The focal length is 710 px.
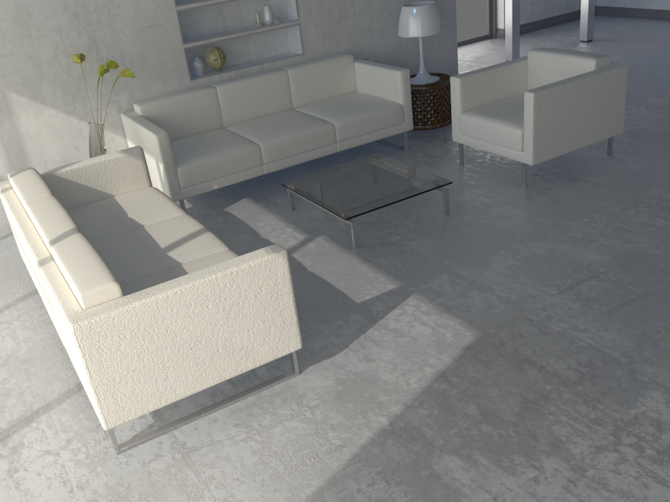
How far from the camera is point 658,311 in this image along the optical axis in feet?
9.88

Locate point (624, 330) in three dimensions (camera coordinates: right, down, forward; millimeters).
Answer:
(1188, 328, 2916)

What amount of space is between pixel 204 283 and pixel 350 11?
373cm

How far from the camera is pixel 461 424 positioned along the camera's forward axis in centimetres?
252

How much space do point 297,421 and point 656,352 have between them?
1.42m

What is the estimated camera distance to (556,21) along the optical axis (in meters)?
8.89

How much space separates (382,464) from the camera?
238 centimetres

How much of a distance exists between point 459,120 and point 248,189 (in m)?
1.50

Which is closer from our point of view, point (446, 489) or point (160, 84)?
point (446, 489)

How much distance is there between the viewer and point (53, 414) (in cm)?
284

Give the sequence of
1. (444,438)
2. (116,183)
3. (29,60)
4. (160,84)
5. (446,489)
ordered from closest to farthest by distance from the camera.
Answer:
1. (446,489)
2. (444,438)
3. (116,183)
4. (29,60)
5. (160,84)

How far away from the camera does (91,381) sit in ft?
7.77

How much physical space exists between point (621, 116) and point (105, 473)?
3.72 meters

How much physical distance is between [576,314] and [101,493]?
2.04 metres

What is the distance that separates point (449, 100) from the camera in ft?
18.7

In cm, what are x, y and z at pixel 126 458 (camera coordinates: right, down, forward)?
(-76, 76, 255)

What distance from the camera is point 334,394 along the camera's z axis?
275cm

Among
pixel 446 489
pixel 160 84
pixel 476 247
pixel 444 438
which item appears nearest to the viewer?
pixel 446 489

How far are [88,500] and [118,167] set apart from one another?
212 centimetres

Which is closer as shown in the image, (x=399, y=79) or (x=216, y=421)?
(x=216, y=421)

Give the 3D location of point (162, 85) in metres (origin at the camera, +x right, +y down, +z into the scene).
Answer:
(-1.22, -1.16, 5.00)

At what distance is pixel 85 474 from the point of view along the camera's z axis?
2.50 metres

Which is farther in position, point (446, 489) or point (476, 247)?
point (476, 247)
